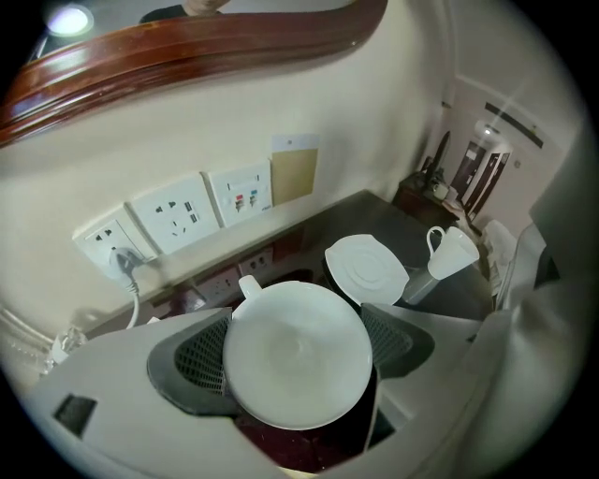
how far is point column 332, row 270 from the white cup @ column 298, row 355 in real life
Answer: 15.0 centimeters.
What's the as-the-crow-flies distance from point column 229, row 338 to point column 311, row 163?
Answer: 27.7 centimeters.
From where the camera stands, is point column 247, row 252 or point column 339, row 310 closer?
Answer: Point column 339, row 310.
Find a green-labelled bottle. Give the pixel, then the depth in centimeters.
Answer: Green-labelled bottle not visible.
